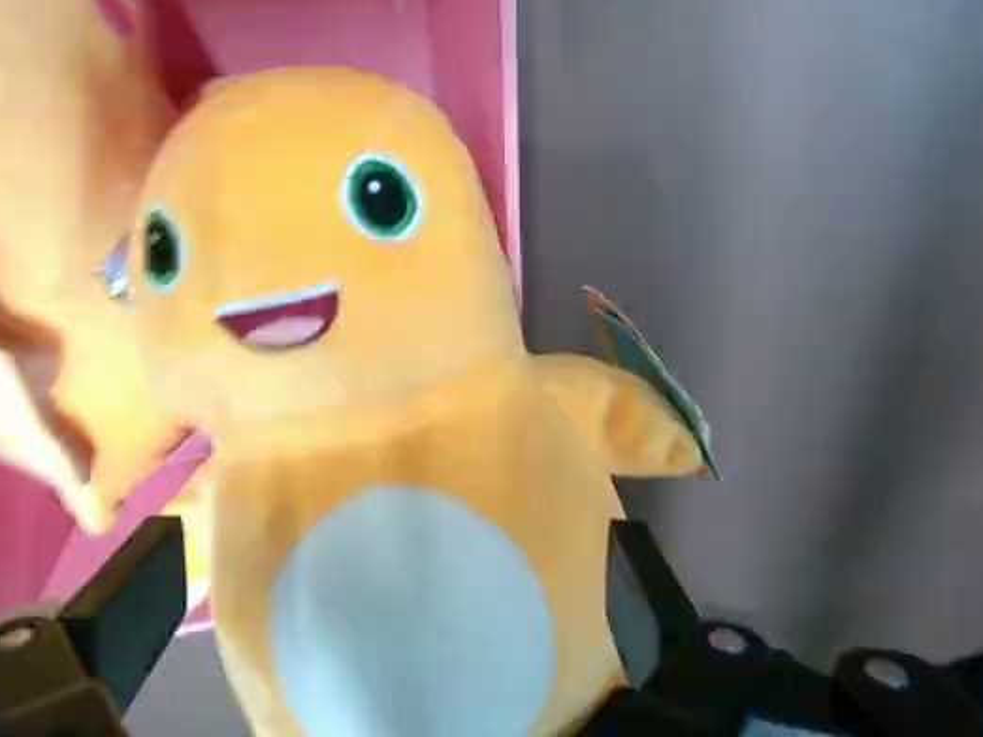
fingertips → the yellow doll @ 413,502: 0.043 m
